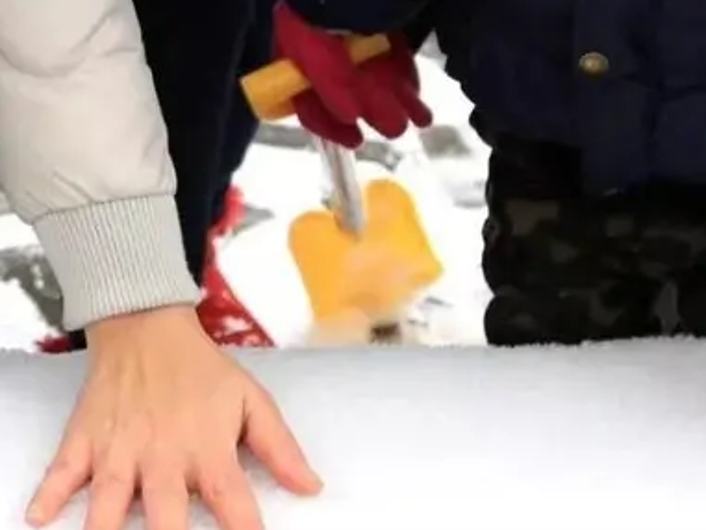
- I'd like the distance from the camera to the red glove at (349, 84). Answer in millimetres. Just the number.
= 1599
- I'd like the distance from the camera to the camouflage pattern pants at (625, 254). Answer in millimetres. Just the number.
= 1644
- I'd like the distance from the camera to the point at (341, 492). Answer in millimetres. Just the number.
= 1294
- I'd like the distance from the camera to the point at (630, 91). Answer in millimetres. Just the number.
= 1495
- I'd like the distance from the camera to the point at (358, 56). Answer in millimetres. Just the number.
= 1593
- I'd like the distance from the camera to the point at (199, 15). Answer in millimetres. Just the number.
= 1689
